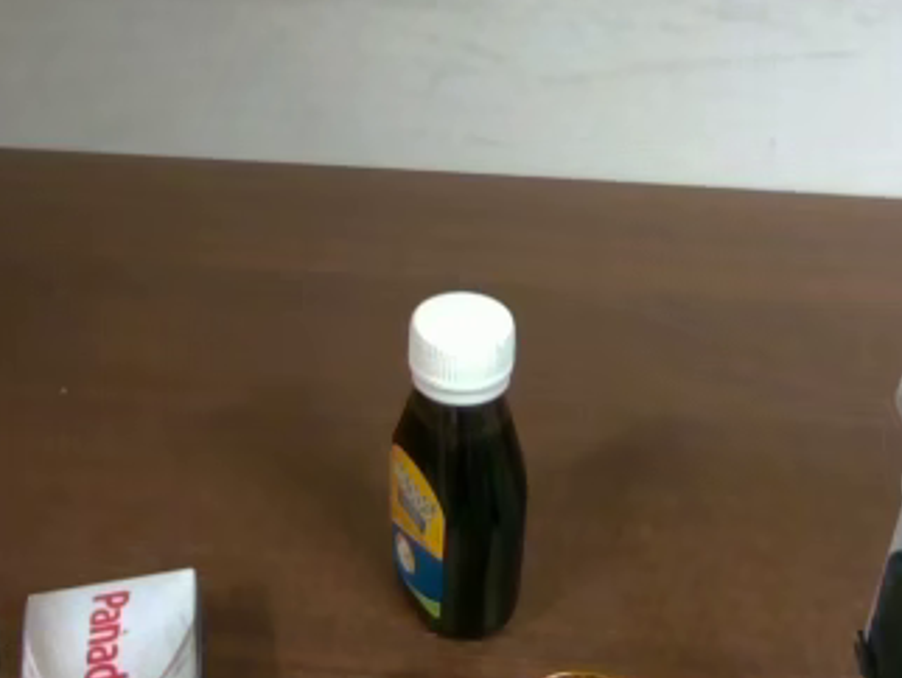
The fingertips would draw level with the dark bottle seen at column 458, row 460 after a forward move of 142mm.
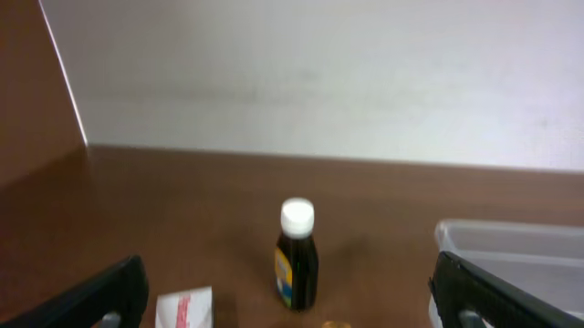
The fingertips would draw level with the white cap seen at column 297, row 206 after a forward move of 156mm.
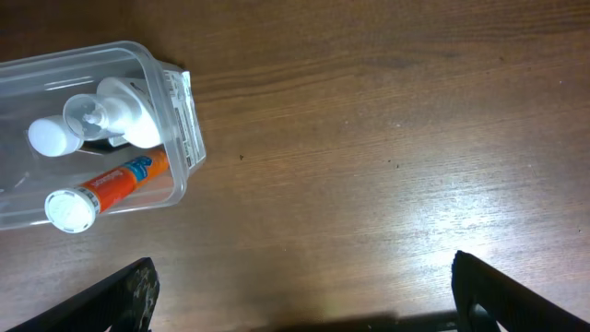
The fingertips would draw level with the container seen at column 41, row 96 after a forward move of 261mm.
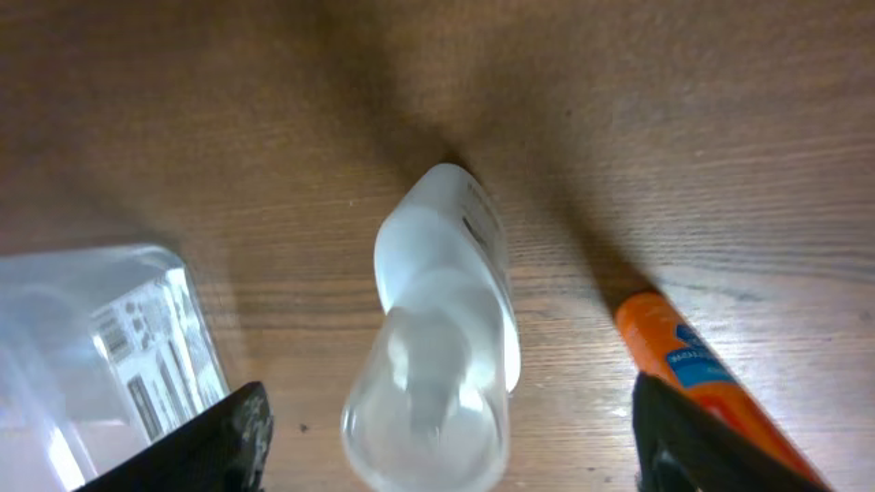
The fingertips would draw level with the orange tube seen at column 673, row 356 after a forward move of 60mm.
